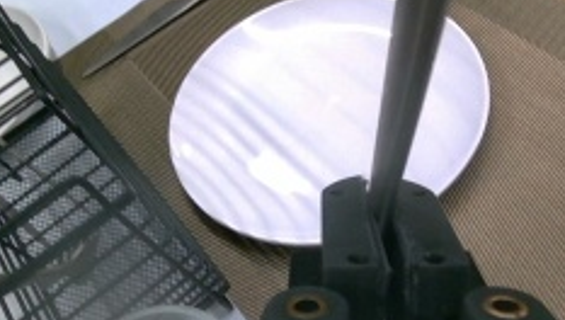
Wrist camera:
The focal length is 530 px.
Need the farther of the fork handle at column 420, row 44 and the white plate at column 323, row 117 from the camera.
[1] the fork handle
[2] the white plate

[2]

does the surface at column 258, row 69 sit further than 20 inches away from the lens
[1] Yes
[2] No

[2]

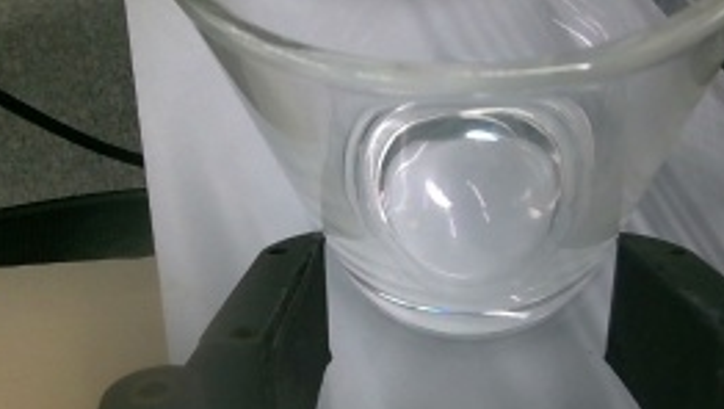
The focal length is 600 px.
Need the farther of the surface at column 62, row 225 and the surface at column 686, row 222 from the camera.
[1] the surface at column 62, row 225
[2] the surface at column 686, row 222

[1]

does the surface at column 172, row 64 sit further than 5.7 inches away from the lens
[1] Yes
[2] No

[1]

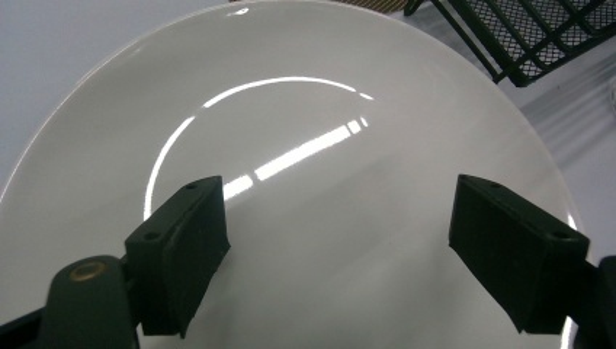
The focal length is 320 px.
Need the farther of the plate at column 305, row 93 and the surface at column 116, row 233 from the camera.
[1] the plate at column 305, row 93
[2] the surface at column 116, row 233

[1]

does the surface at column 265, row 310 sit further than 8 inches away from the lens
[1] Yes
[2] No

[2]

